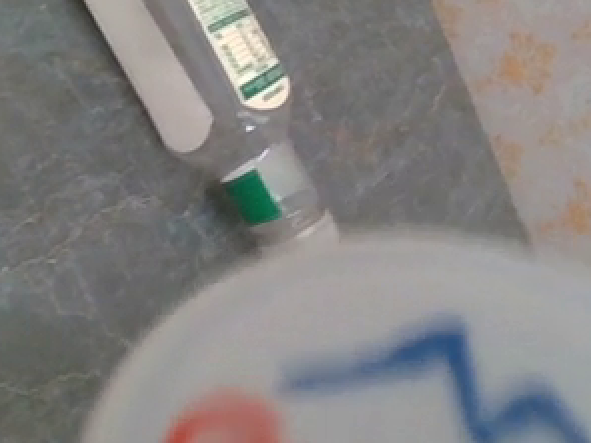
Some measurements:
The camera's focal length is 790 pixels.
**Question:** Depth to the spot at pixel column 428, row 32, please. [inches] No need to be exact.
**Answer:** 26 in

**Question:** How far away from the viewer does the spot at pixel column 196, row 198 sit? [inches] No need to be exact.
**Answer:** 16 in

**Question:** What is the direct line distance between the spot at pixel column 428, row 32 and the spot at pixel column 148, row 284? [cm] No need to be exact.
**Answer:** 39 cm

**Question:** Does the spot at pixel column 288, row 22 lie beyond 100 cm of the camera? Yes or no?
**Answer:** no

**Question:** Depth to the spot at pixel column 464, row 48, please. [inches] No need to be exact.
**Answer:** 29 in

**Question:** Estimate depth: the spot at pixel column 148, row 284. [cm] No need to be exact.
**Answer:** 36 cm

